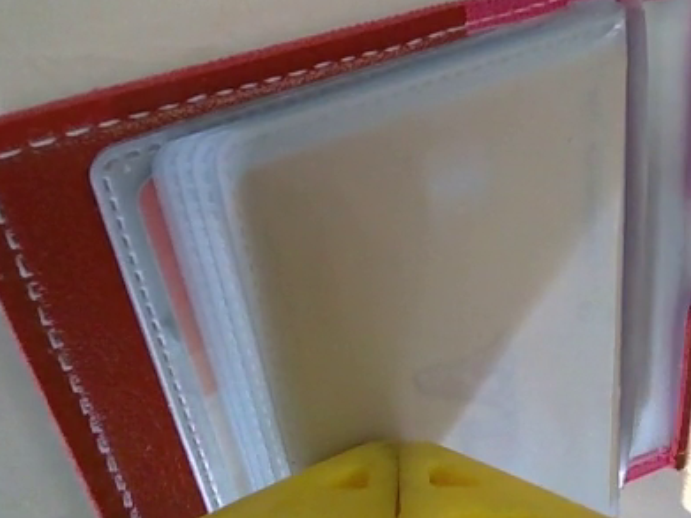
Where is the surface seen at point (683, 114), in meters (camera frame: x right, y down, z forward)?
(0.052, -0.022, 0.103)

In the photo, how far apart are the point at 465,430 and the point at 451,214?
34 millimetres

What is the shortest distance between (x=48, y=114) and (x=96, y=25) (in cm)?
1.0

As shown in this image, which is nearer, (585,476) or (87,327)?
(87,327)

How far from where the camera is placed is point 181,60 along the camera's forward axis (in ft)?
0.243

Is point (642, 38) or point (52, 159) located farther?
point (642, 38)

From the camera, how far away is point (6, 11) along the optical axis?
0.066 metres

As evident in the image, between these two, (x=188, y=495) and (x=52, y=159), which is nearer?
(x=52, y=159)

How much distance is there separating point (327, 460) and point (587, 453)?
5.3 cm

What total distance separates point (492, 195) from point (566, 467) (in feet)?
0.180

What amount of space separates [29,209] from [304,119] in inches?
1.13

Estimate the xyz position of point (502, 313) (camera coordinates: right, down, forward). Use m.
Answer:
(0.021, 0.007, 0.094)

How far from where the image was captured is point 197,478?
9.0 cm

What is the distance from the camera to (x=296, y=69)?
0.078 metres

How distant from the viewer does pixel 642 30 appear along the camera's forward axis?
94 millimetres

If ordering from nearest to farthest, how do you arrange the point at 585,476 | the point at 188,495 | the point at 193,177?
the point at 193,177, the point at 188,495, the point at 585,476

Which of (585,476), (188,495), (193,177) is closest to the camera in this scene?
(193,177)

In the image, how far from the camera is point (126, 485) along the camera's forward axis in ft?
0.286

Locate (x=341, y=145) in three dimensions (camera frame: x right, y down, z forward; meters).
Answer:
(0.000, -0.012, 0.073)

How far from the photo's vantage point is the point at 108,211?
0.235 ft

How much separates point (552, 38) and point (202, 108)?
0.042 m

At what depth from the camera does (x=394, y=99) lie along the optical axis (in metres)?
0.074

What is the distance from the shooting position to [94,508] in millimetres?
92
